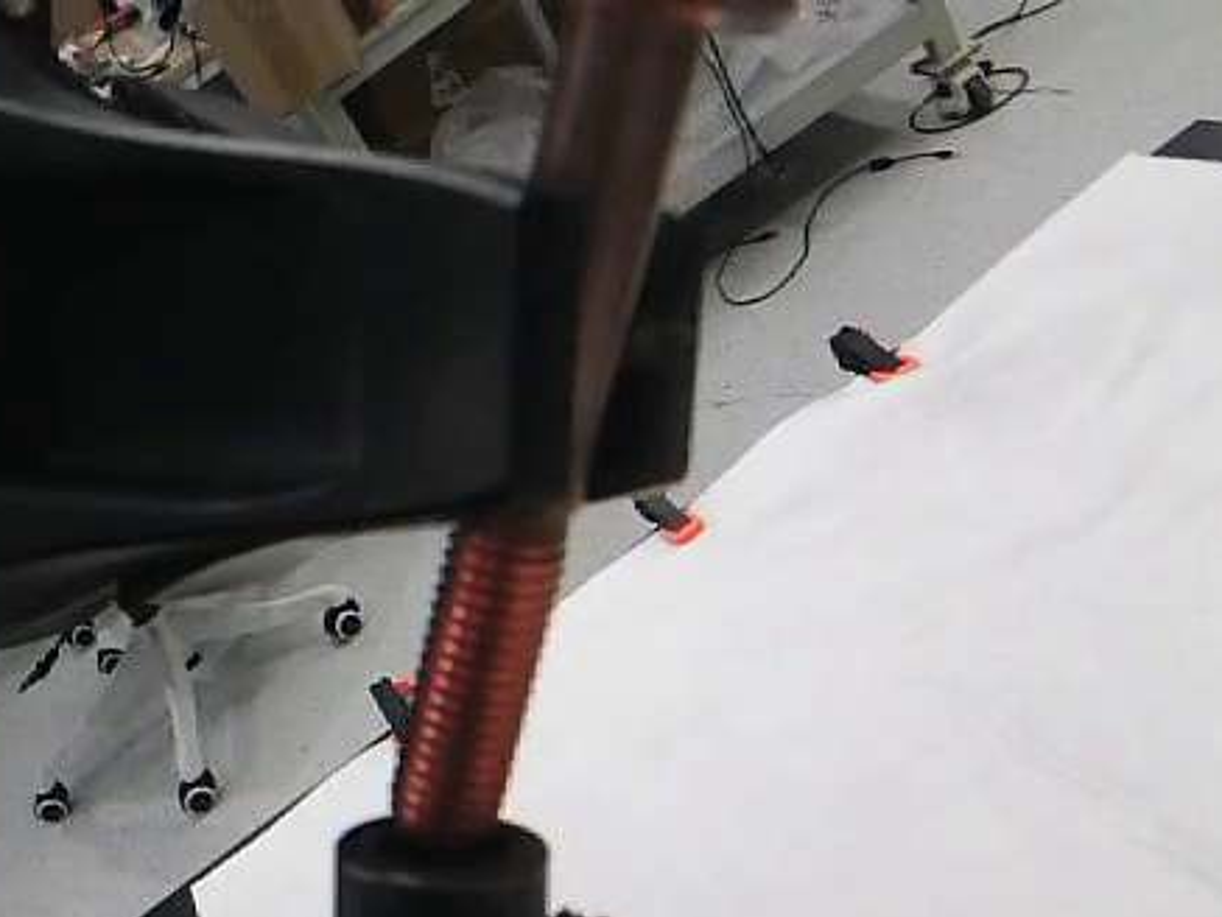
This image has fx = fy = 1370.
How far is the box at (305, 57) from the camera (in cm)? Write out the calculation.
Physical span ≈ 21.8 cm
Endpoints: (219, 57), (356, 57)
Apparent span = 356 − 219 = 137 px
Depth = focal length × physical span / apparent span = 1370 × 21.8 / 137 = 218.0 cm
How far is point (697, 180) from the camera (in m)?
2.541
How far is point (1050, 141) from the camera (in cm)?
224.8
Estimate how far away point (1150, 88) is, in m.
2.202
